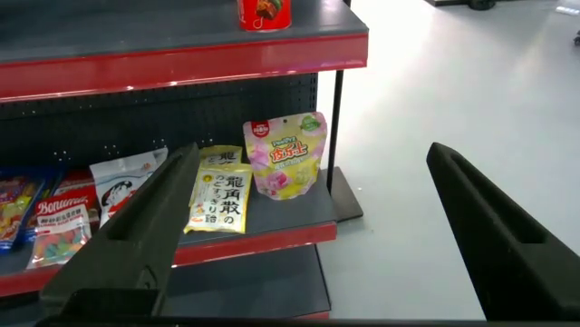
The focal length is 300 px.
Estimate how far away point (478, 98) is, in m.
1.967
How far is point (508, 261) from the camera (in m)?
0.079
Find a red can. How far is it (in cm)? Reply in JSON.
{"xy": [255, 22], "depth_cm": 35.2}
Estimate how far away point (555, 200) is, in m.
1.462
